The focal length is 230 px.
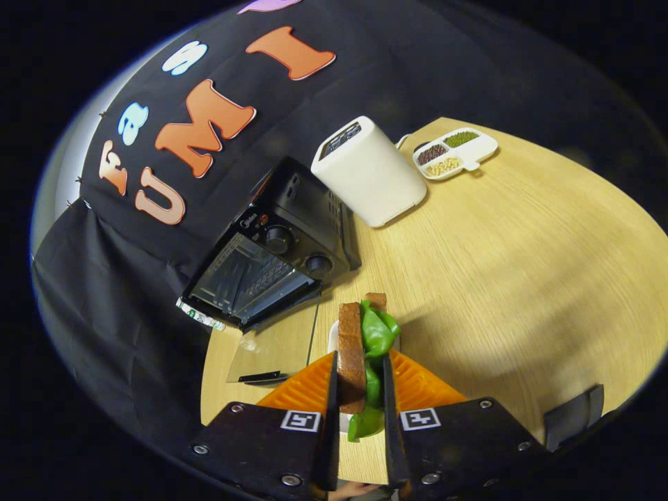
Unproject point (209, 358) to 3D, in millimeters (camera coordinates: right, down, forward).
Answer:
(-452, 421, 626)

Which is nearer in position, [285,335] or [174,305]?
[285,335]

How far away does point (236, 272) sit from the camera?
1.659 ft

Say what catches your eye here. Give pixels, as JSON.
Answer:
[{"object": "black oven", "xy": [275, 258]}]

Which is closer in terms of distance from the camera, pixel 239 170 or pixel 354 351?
pixel 354 351

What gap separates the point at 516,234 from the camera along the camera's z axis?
19.2 cm

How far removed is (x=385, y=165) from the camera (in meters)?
0.274

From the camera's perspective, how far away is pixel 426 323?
0.220 metres

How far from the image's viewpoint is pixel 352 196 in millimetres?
315

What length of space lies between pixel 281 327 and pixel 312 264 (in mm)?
183

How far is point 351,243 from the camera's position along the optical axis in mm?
388

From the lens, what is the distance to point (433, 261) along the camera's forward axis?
0.847 feet

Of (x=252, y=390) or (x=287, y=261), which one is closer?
(x=287, y=261)

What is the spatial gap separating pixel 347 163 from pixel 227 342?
0.605 metres

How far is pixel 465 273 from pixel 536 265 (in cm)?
8.2

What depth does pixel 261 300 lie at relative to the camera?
17.11 inches

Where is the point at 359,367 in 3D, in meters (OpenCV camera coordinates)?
(0.012, 0.075, 0.111)

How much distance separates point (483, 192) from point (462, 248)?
0.334 ft
